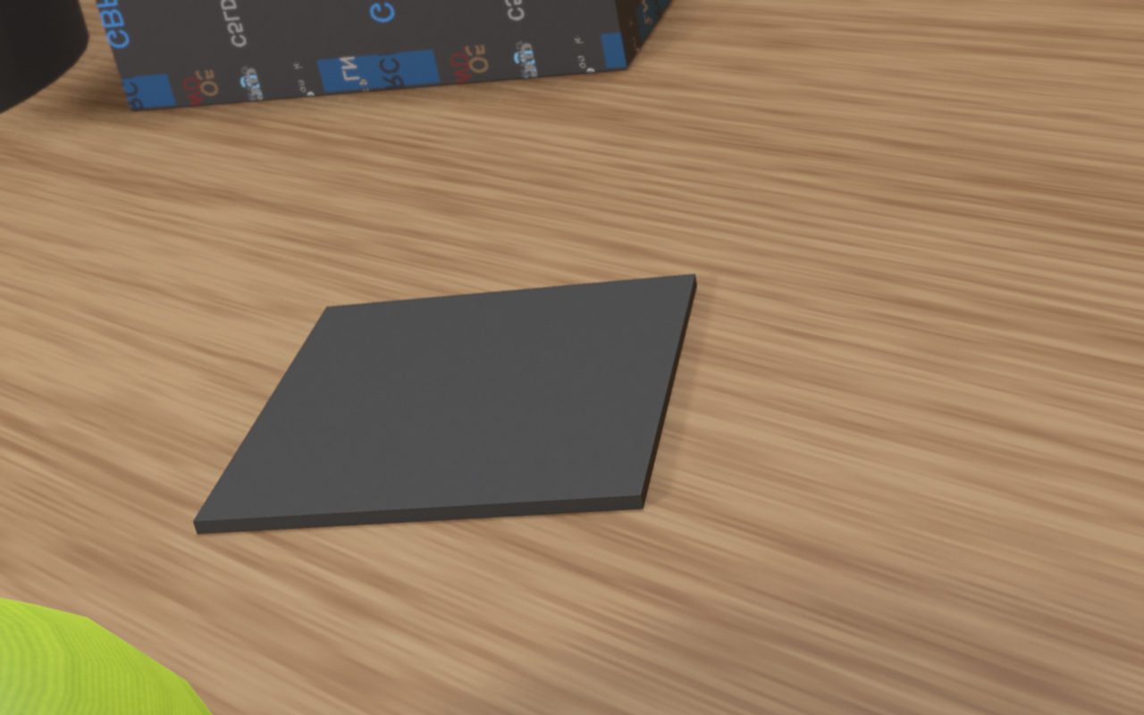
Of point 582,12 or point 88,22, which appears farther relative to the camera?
point 88,22

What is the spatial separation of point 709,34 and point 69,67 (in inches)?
9.47

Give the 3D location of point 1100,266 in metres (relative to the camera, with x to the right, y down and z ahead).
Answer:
(0.107, -0.018, 0.352)

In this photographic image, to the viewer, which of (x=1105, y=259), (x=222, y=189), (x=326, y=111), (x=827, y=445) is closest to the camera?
(x=827, y=445)

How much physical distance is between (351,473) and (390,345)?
51 mm

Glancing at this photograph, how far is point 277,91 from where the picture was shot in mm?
544

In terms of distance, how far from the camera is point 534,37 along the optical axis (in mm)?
512

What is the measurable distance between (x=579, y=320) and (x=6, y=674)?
20.6 centimetres

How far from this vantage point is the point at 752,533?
293 millimetres

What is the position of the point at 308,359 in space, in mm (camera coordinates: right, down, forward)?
(-57, 0, 375)

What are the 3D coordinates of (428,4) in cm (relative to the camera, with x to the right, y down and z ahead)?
(-4.2, -10.4, 51.5)

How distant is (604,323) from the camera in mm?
364

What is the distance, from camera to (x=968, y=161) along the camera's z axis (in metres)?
0.409

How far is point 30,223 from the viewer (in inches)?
19.28

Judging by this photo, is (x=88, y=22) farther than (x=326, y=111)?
Yes

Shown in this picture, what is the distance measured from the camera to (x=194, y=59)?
0.546m

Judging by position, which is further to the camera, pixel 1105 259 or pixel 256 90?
pixel 256 90

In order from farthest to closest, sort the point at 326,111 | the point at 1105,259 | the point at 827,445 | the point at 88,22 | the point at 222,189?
1. the point at 88,22
2. the point at 326,111
3. the point at 222,189
4. the point at 1105,259
5. the point at 827,445

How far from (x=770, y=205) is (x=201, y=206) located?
0.534 feet

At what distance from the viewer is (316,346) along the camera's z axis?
1.247 feet

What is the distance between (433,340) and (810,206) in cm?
9.5

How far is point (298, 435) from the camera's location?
1.136 ft
